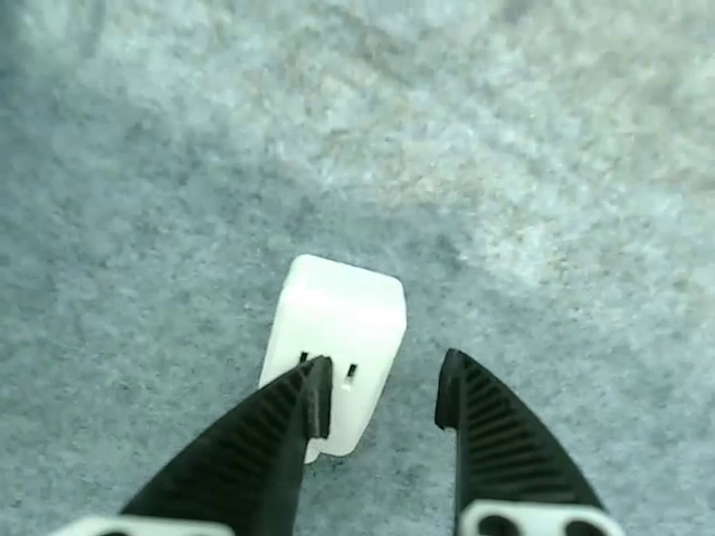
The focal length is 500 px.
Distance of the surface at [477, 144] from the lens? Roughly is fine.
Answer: It's roughly 11 centimeters from the lens.
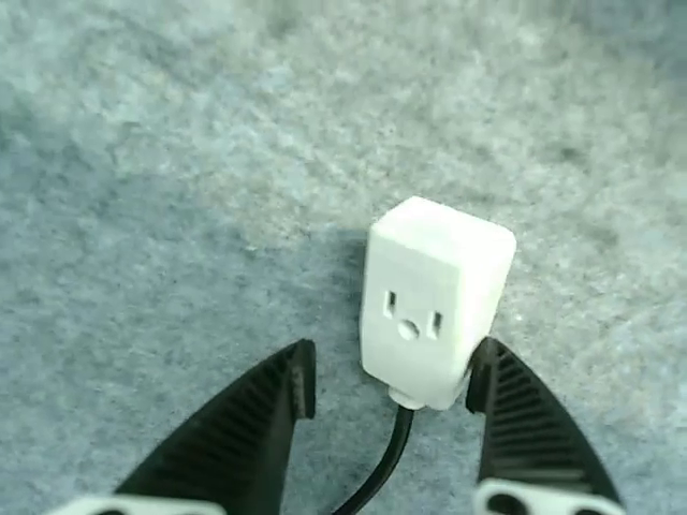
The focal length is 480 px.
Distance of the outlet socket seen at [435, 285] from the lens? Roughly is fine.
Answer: It's roughly 10 centimeters from the lens.
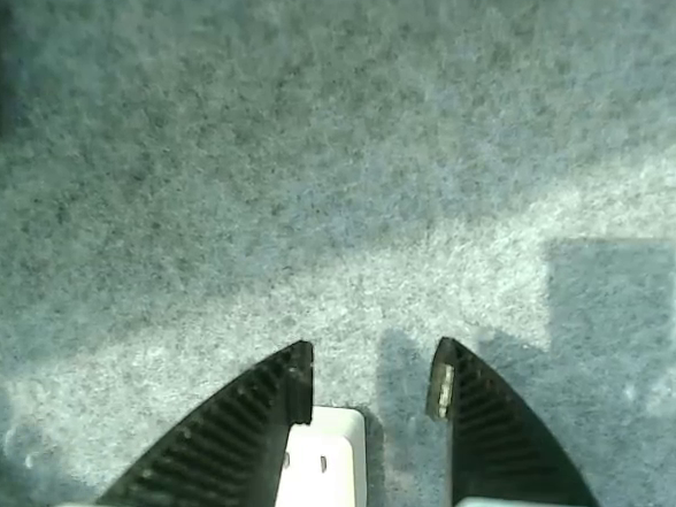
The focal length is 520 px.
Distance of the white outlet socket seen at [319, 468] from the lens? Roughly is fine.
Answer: It's roughly 16 centimeters from the lens.
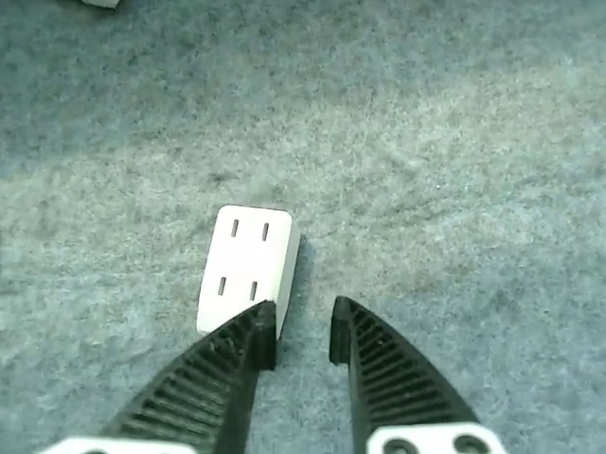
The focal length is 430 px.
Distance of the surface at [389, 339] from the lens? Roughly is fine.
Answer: It's roughly 11 centimeters from the lens.
